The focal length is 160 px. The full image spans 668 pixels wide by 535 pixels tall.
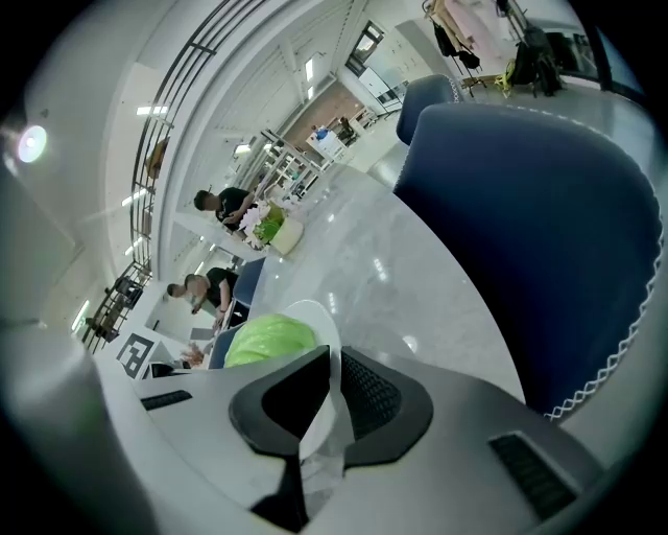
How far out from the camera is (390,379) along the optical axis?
63mm

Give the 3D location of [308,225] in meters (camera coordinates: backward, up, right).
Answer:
(-0.533, 0.159, -0.093)

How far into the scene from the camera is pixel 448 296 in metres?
0.124

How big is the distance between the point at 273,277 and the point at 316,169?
2.389 metres

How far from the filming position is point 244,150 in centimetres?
293.6

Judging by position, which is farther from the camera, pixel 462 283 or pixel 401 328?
pixel 401 328

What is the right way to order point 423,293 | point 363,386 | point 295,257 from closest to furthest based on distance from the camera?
point 363,386 < point 423,293 < point 295,257

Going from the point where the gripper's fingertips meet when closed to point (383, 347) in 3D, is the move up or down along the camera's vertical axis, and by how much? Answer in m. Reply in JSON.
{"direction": "down", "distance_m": 0.025}

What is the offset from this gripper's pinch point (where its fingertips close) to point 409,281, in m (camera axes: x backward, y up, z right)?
(-0.054, 0.041, 0.088)

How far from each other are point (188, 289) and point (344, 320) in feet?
5.783

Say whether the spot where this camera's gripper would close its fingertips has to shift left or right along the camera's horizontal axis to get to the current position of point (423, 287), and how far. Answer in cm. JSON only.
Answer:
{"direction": "right", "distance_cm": 9.6}

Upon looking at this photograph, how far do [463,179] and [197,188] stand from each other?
4255 millimetres

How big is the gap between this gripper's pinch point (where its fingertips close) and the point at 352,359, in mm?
25

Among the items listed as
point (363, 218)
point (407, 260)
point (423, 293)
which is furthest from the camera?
point (363, 218)

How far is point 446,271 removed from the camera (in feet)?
0.442

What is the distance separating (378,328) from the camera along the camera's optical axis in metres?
0.163

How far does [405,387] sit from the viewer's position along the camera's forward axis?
0.056 m

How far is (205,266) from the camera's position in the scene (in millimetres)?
4193

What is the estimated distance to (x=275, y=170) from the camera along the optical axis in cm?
216.7

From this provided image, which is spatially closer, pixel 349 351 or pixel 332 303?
pixel 349 351

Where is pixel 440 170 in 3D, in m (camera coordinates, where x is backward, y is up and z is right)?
(-0.174, 0.140, 0.148)

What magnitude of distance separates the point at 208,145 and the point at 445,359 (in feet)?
12.586

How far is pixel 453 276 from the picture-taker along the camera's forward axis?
0.127 metres

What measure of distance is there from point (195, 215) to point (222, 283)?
2.087m

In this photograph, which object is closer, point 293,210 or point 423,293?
point 423,293

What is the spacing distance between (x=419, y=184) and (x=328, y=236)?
0.714 feet

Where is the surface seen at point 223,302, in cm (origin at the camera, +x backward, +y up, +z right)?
(-132.1, -30.5, -107.3)
